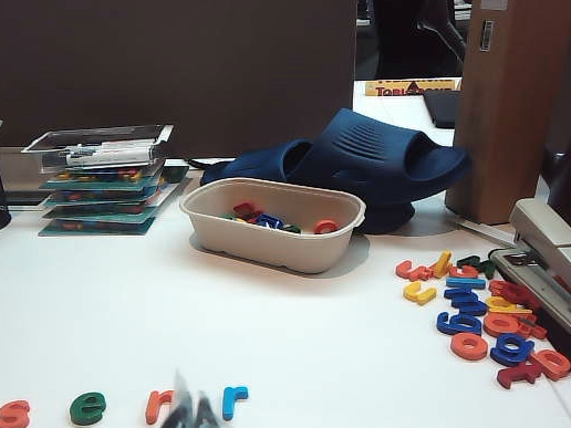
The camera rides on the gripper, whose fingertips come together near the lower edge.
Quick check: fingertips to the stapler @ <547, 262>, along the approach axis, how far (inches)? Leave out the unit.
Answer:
10.7
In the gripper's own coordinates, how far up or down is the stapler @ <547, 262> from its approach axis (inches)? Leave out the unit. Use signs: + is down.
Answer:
6.6
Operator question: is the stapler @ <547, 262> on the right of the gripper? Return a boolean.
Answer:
true
